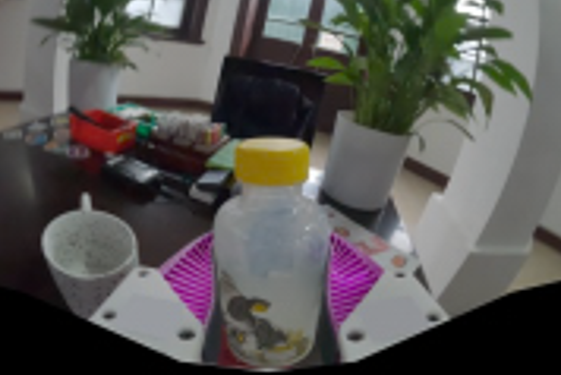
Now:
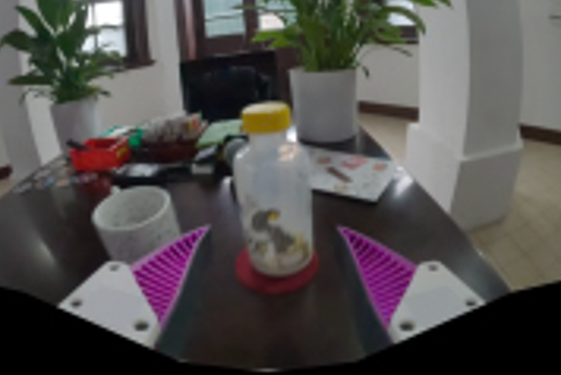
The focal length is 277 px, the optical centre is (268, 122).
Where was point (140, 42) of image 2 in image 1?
[196, 19]
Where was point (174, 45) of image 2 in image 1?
[228, 34]
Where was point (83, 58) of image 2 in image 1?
[122, 19]
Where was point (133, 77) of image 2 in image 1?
[179, 51]
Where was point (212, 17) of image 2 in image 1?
[274, 18]
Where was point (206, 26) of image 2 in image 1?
[265, 25]
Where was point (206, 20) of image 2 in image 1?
[267, 19]
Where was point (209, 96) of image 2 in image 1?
[244, 102]
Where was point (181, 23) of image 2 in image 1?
[241, 14]
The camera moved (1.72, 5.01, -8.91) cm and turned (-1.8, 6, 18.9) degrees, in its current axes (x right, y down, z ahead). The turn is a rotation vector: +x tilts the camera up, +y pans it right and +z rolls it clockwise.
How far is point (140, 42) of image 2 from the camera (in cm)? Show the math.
In image 1: (196, 19)
Lens distortion: too large to triangulate
Estimated depth ≈ 313.8 cm
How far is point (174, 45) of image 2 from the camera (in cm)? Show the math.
In image 1: (228, 34)
Lens distortion: too large to triangulate
Estimated depth ≈ 326.0 cm
